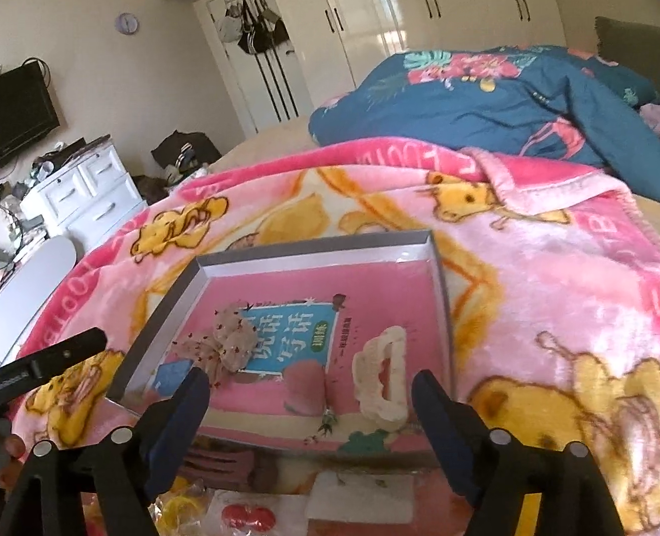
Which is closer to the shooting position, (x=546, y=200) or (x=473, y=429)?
(x=473, y=429)

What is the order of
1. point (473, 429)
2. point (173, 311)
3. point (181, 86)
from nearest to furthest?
point (473, 429), point (173, 311), point (181, 86)

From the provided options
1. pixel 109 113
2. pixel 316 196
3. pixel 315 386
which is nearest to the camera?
pixel 315 386

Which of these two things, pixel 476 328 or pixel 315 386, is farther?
pixel 476 328

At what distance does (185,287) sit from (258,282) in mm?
97

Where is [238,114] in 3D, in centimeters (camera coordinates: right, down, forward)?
(-100.5, -177.2, 307.7)

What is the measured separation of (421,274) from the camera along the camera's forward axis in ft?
1.021

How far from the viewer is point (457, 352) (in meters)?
0.229

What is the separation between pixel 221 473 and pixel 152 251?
45.5 cm

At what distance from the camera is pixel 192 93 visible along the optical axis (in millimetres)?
2310

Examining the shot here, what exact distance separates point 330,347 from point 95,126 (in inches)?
82.12

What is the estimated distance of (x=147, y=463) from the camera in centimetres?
5.9

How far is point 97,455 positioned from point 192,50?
3391 mm

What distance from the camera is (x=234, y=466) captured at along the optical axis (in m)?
0.172

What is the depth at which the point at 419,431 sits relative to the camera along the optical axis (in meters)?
0.184

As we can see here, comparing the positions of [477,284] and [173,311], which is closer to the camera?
[477,284]

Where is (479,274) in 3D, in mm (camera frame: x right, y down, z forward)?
(152, 4, 287)

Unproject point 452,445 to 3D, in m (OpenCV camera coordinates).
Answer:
(0.038, 0.052, 0.075)

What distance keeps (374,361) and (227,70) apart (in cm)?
356.8

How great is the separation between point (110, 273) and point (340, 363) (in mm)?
492

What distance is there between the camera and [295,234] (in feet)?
1.436

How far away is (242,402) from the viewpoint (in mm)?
235

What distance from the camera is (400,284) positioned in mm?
308
